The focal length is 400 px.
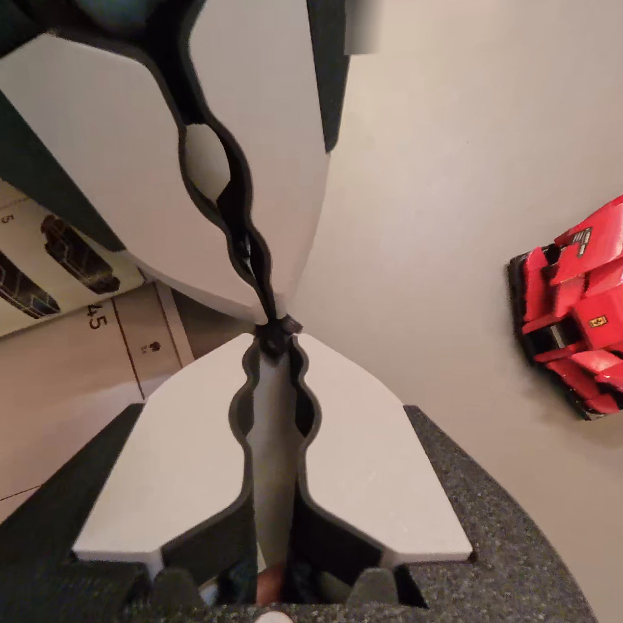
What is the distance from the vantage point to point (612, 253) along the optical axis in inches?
5.30

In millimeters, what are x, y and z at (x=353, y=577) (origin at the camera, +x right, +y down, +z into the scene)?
(7, 48, 65)

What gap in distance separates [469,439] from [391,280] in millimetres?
65

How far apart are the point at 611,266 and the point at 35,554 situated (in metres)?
0.171

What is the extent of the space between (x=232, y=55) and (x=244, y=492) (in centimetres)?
8.8

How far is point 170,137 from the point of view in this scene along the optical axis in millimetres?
90

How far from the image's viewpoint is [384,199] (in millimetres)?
165

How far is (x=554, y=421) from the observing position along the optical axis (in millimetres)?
146

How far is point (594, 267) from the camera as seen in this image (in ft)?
0.442

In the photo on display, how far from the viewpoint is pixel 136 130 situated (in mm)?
87

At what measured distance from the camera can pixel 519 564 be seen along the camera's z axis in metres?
0.060

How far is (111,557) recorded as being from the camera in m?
0.055

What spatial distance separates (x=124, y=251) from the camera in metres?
0.100

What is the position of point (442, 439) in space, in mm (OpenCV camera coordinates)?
(28, 29, 85)

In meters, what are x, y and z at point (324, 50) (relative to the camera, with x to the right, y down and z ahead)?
(0.002, -0.056, 0.096)
